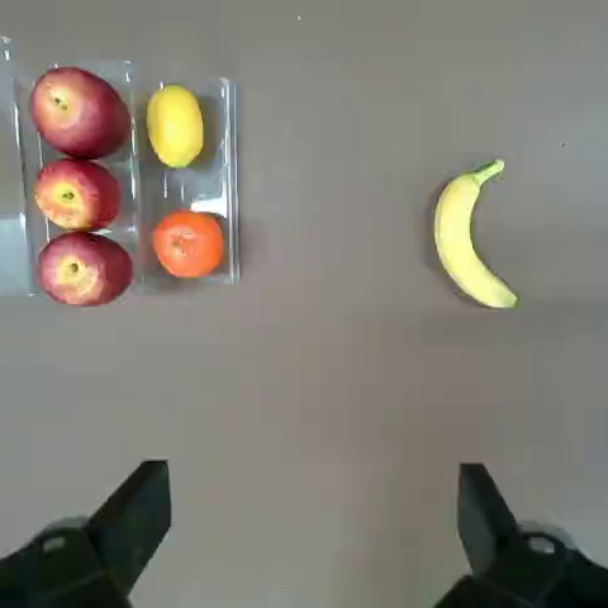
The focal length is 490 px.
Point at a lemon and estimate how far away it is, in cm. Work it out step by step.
Position in the image: (172, 110)
Opposite edges: (175, 85), (175, 167)
Span in the image = 167 - 85 = 82 px
Physical span ~ 8.1 cm
Depth = focal length * physical span / span in the image = 490 * 8.1 / 82 = 48.4 cm
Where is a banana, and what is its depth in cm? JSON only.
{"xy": [460, 260], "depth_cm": 57.2}
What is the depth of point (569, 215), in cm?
58.8
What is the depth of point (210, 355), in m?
0.631
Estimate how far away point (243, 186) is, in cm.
59.1
